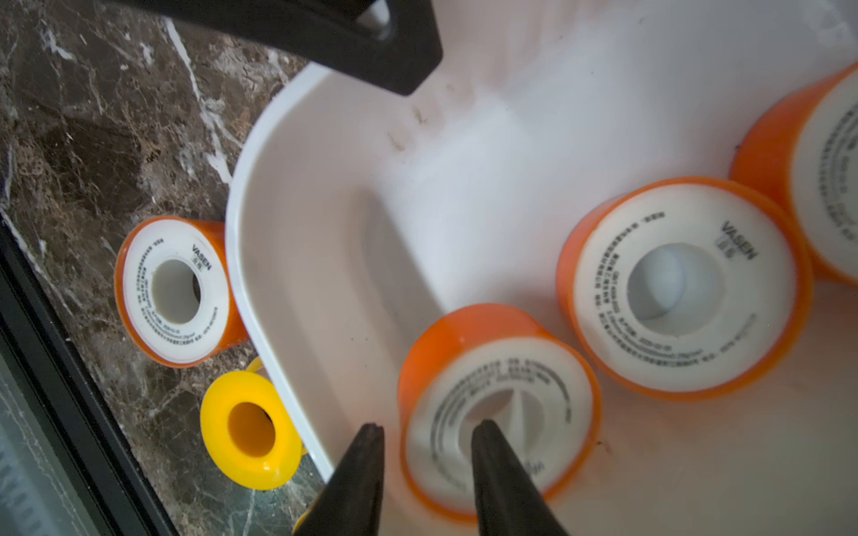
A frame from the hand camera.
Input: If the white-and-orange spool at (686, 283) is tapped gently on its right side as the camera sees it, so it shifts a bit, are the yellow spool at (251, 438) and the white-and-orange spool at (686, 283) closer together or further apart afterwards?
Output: closer together
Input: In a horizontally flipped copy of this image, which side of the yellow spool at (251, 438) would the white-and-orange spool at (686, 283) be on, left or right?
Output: left
